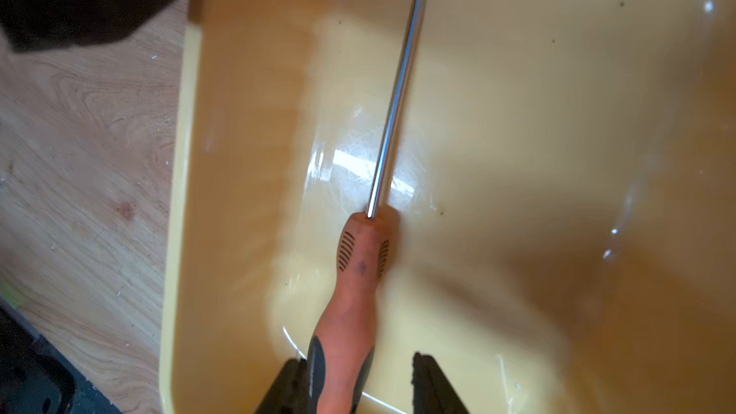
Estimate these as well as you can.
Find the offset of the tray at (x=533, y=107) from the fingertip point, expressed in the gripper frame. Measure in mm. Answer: Right 66 millimetres, up 59 millimetres, forward 64 millimetres
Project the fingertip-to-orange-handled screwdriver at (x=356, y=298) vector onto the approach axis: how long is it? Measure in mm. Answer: 47 millimetres
